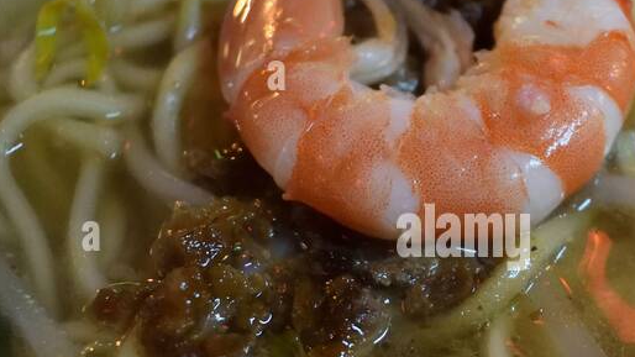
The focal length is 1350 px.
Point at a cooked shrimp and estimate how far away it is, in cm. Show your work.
Pixel: (445, 127)
Opposite edges: (220, 63), (628, 101)
Apparent span = √((628 - 220)² + (101 - 63)²) = 410 px
Actual span ≈ 4.7 cm
Distance from the camera = focal length · actual span / apparent span = 1350 · 4.7 / 410 = 15.5 cm
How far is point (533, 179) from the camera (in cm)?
15.0
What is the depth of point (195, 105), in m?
0.171
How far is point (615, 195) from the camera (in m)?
0.164
